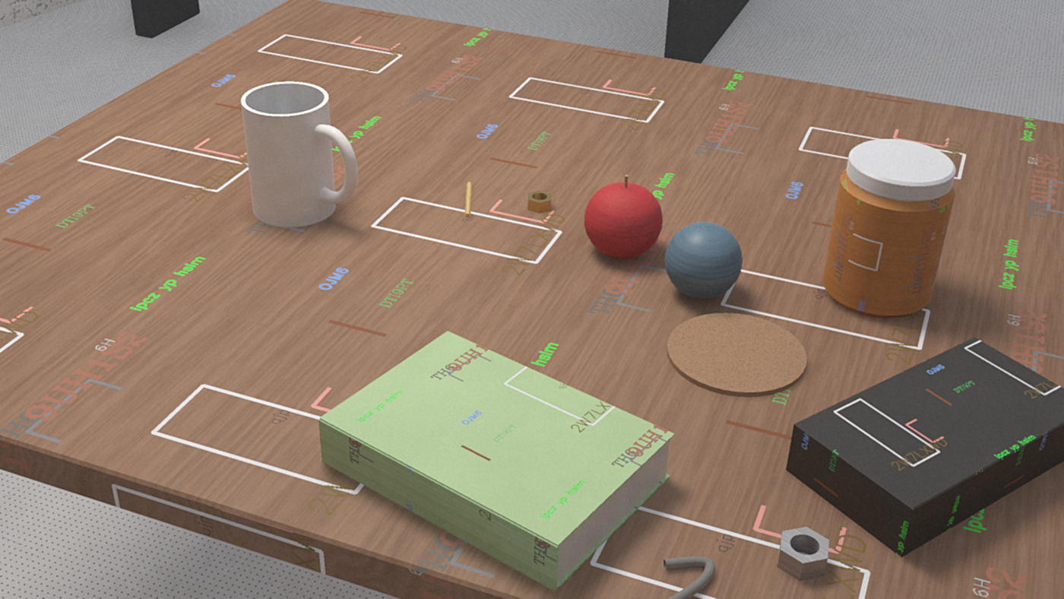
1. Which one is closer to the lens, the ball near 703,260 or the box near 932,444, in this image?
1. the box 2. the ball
1
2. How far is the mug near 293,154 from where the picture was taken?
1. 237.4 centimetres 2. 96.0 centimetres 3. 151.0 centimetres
2
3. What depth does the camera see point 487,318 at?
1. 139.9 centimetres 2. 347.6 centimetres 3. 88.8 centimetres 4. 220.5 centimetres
3
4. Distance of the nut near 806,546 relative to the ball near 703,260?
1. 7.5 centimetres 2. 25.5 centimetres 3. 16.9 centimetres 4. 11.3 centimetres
2
